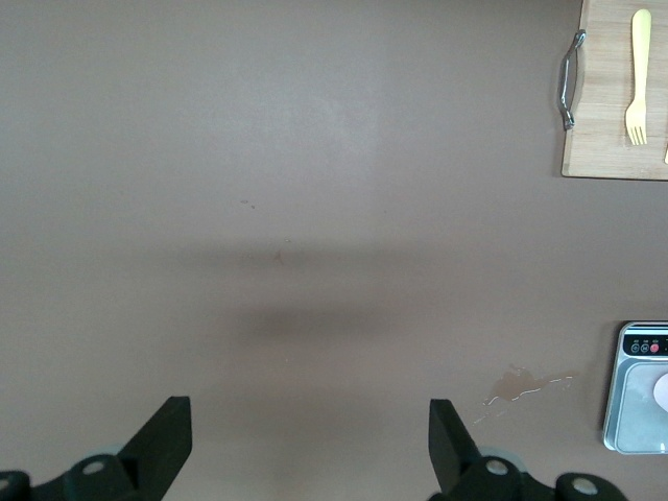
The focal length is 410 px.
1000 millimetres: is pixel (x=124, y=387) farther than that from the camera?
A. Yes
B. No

B

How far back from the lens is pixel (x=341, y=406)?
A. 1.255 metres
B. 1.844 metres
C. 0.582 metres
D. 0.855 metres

C

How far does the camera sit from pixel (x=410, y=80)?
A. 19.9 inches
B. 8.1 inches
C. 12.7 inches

A

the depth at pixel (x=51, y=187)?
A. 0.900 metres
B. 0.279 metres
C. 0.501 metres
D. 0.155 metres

C

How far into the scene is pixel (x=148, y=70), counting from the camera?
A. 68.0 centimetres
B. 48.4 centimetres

B

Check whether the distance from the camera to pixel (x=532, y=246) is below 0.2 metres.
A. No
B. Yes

A

